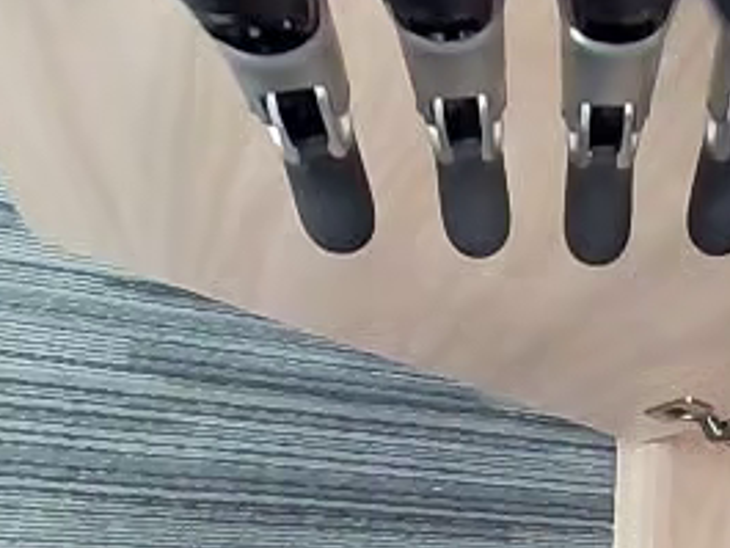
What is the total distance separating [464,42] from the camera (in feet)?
0.403

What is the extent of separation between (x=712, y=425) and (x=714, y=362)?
10.8cm

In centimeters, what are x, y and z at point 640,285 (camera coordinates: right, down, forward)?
(11.4, 0.3, 33.8)

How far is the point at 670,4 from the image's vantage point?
0.116m

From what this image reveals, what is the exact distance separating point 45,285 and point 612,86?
557 mm

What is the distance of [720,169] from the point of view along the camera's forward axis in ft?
0.437

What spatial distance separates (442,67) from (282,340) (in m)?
0.522

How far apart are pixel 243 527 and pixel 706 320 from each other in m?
0.373

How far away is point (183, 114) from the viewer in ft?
1.131

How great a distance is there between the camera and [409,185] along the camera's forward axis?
329 millimetres

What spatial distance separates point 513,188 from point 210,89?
107 mm

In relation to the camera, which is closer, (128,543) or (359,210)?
(359,210)

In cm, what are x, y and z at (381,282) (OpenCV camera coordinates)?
(1.0, 0.4, 44.8)

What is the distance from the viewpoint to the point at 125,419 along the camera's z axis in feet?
2.007

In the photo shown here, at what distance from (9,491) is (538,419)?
1.179 feet

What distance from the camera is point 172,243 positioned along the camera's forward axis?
1.654ft

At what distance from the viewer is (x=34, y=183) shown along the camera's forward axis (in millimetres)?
487

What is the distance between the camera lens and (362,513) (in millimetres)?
611

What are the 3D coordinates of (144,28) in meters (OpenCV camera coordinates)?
(-0.063, -0.073, 0.296)
